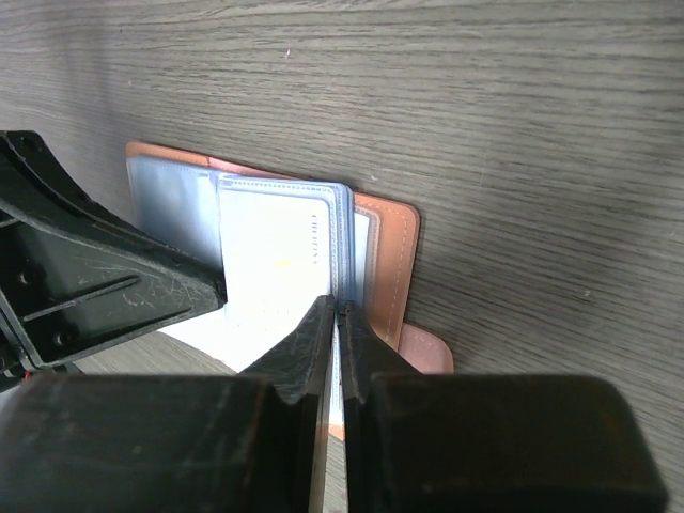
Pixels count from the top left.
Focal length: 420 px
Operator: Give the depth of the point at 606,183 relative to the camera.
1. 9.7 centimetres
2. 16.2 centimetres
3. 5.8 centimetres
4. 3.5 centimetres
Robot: 1
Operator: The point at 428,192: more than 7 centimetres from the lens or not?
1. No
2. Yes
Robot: 2
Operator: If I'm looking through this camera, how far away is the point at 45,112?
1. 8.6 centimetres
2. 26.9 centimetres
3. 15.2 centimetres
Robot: 2
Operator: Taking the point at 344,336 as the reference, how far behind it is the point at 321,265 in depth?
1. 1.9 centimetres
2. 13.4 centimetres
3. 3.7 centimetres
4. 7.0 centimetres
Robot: 3
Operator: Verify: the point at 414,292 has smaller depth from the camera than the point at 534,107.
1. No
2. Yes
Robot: 1
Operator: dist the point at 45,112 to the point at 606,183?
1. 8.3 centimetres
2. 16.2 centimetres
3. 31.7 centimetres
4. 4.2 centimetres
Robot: 3
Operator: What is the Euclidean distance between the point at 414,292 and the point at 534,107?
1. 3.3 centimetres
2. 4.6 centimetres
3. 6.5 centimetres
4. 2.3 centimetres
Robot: 3
